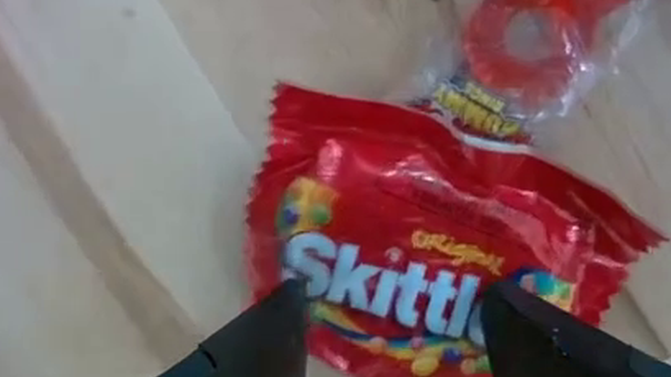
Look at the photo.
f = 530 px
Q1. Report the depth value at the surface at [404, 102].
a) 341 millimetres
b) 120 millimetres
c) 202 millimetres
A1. b

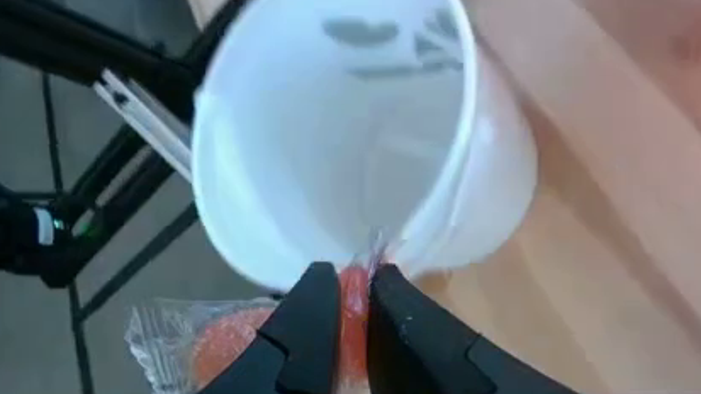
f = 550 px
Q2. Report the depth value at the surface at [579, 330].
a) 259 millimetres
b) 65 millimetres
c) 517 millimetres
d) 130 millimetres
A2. a

